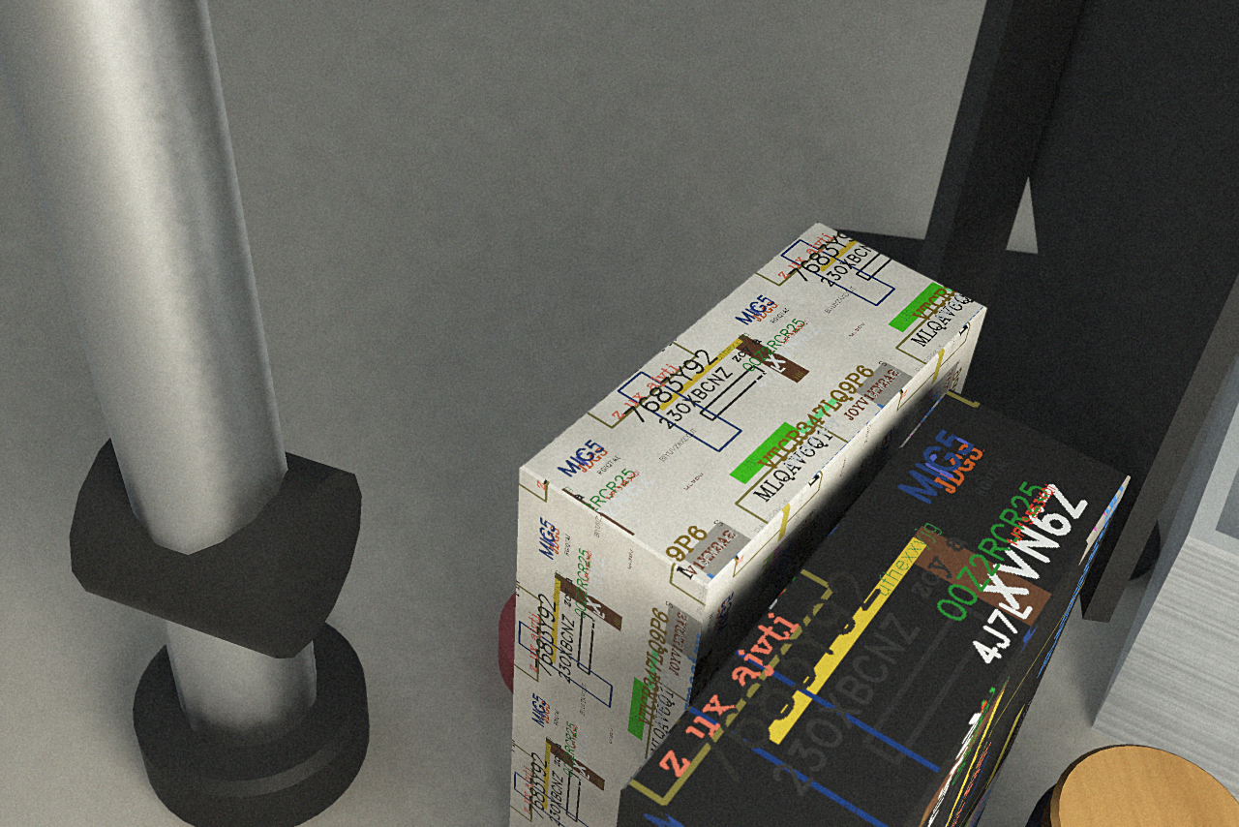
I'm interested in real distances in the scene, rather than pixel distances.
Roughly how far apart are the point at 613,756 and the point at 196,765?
0.541 ft

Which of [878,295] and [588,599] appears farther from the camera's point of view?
[878,295]

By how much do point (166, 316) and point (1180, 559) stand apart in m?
0.355

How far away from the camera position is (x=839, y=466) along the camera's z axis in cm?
42.8

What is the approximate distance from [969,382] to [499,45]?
1.260 feet

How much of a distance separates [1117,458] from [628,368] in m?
0.330

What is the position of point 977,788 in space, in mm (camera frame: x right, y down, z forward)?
(111, 117, 478)

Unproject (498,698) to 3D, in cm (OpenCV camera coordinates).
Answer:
(-4.8, 11.3, 60.9)

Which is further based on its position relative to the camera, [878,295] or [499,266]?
[499,266]

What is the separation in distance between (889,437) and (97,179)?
23.2cm

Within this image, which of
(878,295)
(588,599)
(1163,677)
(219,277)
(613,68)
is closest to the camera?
(219,277)

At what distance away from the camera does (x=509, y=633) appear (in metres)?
0.609

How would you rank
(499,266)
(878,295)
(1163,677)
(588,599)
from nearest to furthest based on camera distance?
(588,599) → (878,295) → (1163,677) → (499,266)

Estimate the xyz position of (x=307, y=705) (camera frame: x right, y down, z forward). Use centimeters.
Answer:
(-11.3, 10.6, 55.5)

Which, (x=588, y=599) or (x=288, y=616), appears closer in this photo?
(x=588, y=599)

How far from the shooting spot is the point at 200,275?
393mm

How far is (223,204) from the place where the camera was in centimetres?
38.8

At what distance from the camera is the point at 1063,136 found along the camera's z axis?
58.1 centimetres

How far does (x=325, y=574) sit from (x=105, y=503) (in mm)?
74

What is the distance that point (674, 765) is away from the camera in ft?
1.159

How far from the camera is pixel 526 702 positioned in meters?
0.484

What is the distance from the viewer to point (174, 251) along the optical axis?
0.383m

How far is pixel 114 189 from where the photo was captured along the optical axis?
0.365 meters
